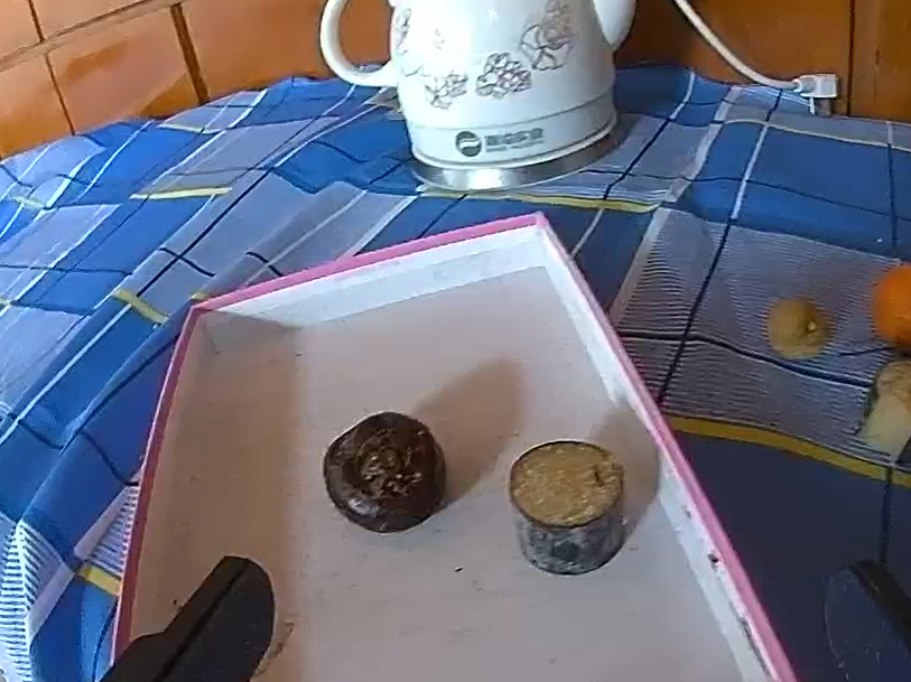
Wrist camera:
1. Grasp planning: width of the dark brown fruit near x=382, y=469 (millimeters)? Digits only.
41
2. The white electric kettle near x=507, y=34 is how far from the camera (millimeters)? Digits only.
379
